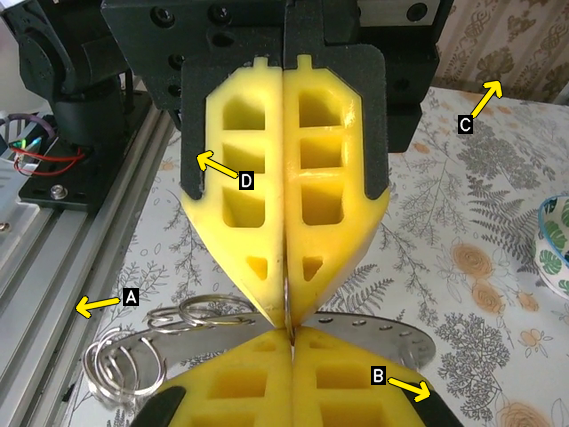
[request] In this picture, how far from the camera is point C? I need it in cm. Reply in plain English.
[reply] Point C sits 66.2 cm from the camera.
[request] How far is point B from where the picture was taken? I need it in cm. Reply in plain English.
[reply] The distance between the lens and point B is 5.9 cm.
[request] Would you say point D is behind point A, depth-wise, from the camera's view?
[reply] no
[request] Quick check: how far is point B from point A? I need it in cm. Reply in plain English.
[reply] As the crow flies, point B to point A is 27.3 cm.
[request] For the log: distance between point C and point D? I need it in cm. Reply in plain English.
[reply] Point D lies at a distance from point C of about 75.5 cm.
